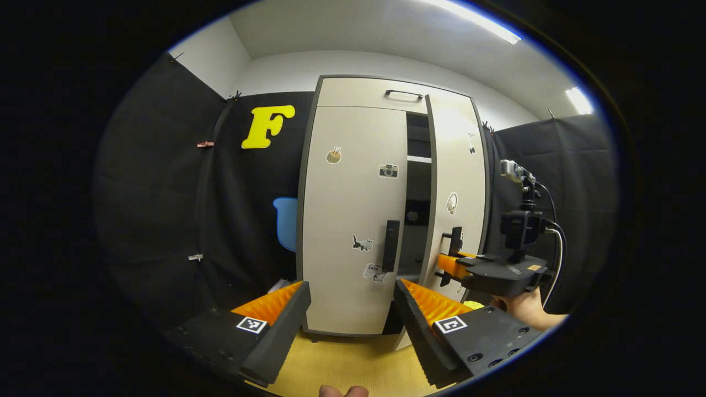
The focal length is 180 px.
Prompt: So how far away from us is the surface at (367, 151) in this picture? Reply in plain English.
Response: The camera is 42.1 centimetres from the surface at (367, 151).

Prompt: Depth of the surface at (415, 300) from the viewer? Reply in plain English.
Response: Close to 10.7 centimetres.

Prompt: Does the camera see the surface at (349, 77) from a shorter distance than the surface at (260, 268)?
Response: Yes.

Prompt: How far does the surface at (388, 331) lie from the point of view of this shot? Reply in plain English.
Response: Estimated at 45.6 centimetres.

Prompt: camera to the surface at (225, 231) distance pls
Reply in plain English.
Response: The surface at (225, 231) sits about 72.7 centimetres away.

